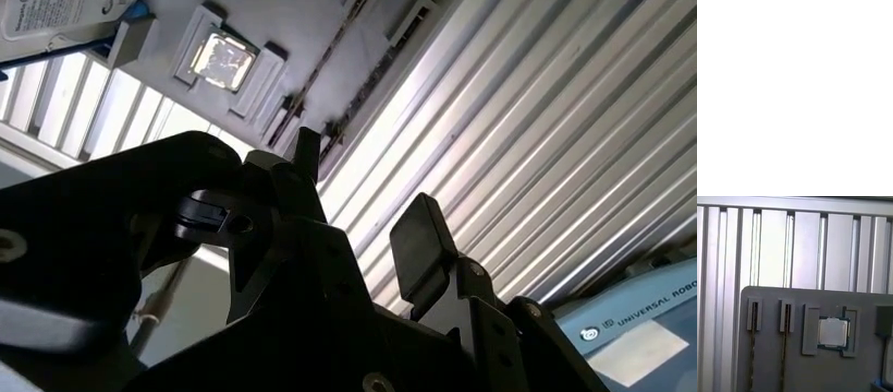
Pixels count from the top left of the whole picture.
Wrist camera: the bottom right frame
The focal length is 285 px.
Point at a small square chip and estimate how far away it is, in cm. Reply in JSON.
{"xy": [833, 332], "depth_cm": 32.4}
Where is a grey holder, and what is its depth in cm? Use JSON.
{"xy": [812, 390], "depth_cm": 33.5}
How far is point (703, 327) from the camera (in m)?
0.334
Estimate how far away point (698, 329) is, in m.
0.334
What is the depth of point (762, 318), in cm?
32.6
